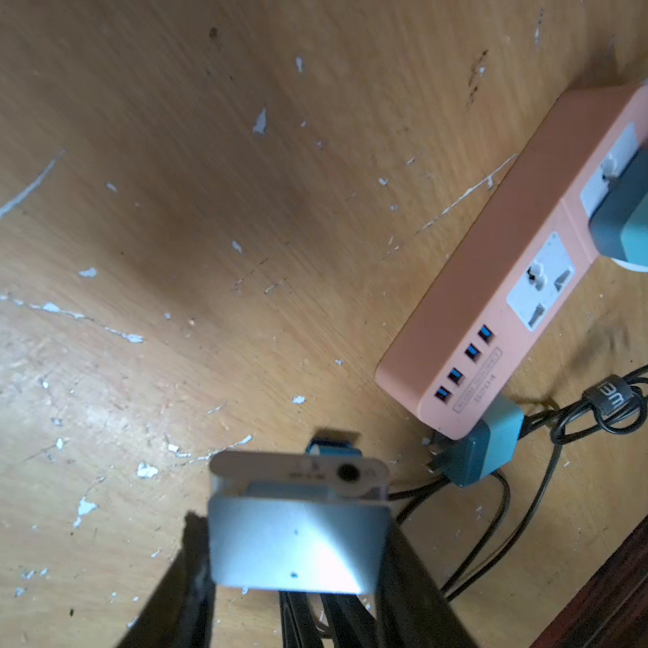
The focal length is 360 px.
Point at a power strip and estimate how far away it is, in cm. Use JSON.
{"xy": [526, 252], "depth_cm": 15.2}
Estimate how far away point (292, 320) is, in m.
0.15
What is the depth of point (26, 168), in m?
0.10
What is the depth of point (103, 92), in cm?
9.9
